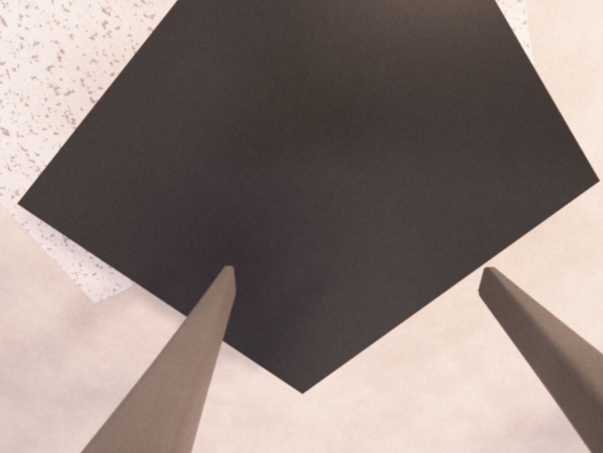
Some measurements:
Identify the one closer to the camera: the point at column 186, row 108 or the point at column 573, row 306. I'd say the point at column 186, row 108.
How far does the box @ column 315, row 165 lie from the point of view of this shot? Around 19.5 cm.
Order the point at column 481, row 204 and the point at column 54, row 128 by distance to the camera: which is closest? Going with the point at column 481, row 204.
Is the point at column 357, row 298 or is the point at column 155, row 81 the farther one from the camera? That would be the point at column 357, row 298.
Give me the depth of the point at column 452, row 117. I'd say 18.8 cm.
